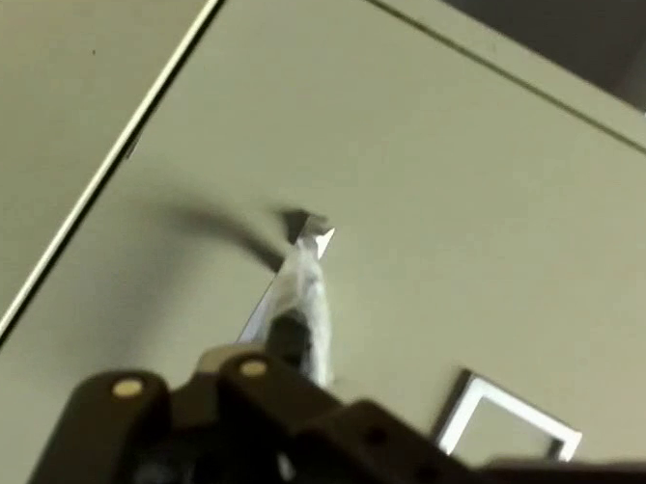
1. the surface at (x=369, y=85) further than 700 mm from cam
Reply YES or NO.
NO
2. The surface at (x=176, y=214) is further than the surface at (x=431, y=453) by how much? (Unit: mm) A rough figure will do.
around 244 mm
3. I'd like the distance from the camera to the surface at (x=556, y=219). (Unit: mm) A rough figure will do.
around 336 mm
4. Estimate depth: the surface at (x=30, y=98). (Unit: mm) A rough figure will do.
around 340 mm
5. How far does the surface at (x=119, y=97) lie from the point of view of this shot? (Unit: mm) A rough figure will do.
around 343 mm
